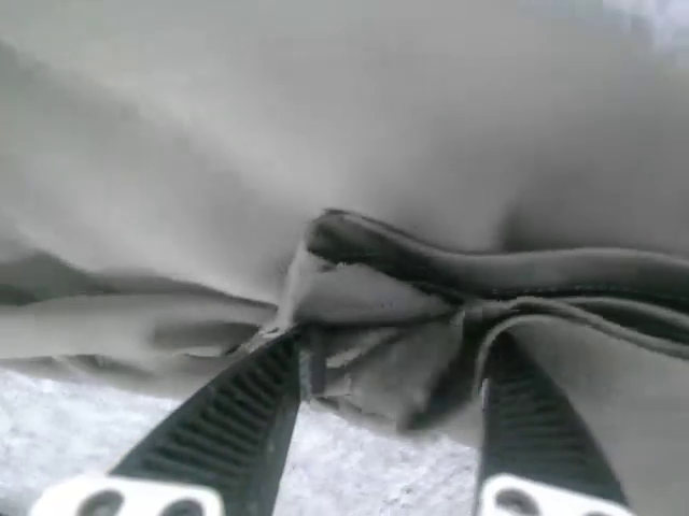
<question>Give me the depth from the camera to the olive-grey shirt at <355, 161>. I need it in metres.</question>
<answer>0.106 m</answer>
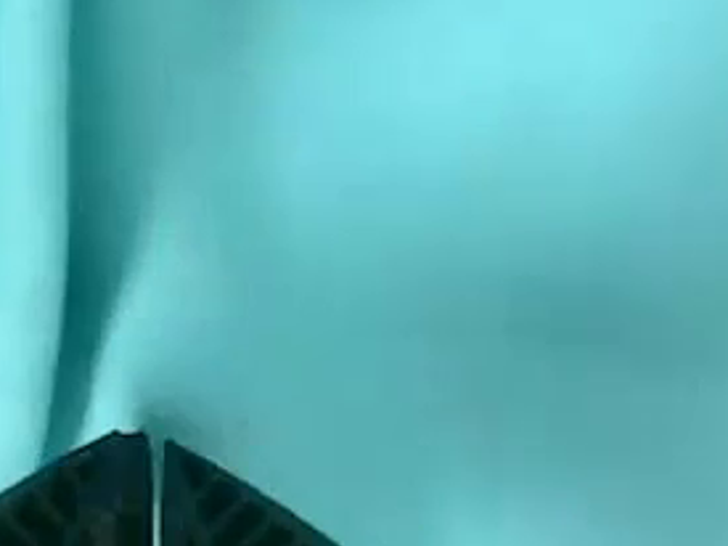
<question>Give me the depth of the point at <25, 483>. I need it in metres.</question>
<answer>0.116 m</answer>
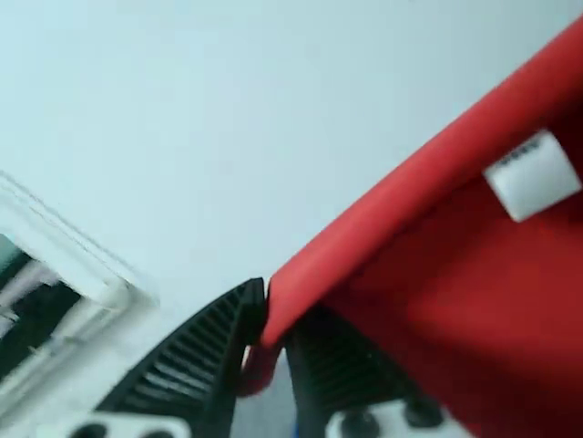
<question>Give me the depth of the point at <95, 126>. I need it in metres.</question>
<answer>0.459 m</answer>
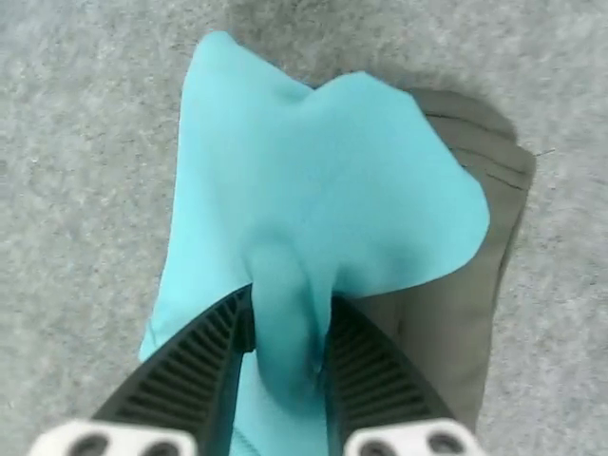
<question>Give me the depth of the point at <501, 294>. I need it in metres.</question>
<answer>0.225 m</answer>
